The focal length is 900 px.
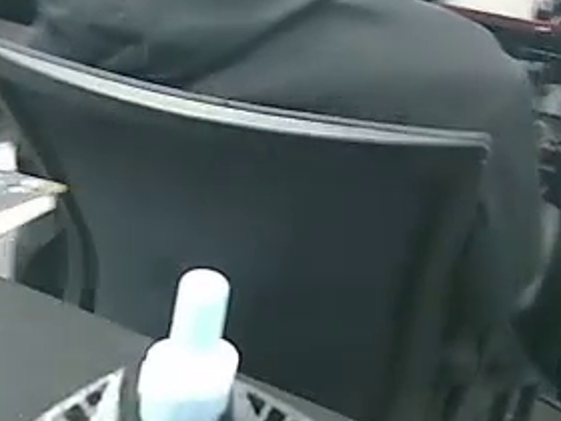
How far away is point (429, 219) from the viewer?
0.649 meters

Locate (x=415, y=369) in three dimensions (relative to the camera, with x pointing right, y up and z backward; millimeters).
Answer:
(110, -130, -733)

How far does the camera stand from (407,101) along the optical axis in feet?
2.192

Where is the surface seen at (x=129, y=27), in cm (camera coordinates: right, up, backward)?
(-11.5, 13.9, -69.3)

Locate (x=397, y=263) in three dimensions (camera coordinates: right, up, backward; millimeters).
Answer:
(87, -40, -672)

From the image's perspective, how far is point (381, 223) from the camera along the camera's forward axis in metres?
0.649

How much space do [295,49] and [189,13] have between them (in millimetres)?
84

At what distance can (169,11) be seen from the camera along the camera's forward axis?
0.687m

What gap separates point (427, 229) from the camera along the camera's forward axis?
2.151 feet

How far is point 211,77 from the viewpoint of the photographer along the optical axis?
2.273 ft

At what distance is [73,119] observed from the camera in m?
0.653

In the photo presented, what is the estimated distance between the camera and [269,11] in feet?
2.226

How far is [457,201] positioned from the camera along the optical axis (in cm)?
64.4
